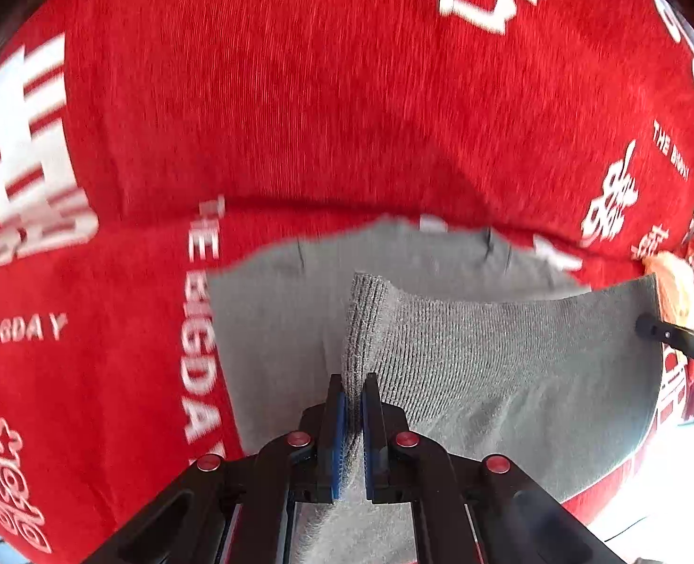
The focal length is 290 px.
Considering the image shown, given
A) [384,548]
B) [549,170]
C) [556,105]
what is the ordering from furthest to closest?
1. [549,170]
2. [556,105]
3. [384,548]

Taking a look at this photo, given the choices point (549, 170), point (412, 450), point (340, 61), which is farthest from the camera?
point (549, 170)

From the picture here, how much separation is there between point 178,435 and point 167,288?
0.150 m

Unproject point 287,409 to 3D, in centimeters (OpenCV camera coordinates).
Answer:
(-4.8, 10.0, 21.1)

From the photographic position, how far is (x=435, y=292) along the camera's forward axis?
0.974 feet

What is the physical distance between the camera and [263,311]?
0.835ft

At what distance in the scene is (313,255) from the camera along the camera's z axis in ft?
0.950

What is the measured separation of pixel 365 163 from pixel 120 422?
36.4cm

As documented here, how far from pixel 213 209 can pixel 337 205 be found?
14.9 centimetres

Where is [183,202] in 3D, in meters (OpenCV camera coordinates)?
(-0.198, -0.100, 0.304)

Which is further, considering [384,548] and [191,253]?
[191,253]

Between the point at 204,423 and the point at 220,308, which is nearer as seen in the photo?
the point at 204,423

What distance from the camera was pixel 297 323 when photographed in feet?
0.830

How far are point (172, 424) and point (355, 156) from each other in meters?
0.307

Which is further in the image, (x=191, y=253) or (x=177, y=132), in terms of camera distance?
(x=191, y=253)

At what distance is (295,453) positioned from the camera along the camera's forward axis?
0.069 metres

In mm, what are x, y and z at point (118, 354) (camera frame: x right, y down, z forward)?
(-243, 70, 230)

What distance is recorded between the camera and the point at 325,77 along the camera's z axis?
20.0 cm

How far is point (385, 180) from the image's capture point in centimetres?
30.3

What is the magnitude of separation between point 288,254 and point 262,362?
111 mm

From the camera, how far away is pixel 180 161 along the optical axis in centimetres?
25.0

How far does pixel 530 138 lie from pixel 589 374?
0.890 ft

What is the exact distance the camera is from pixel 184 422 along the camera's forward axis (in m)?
0.207
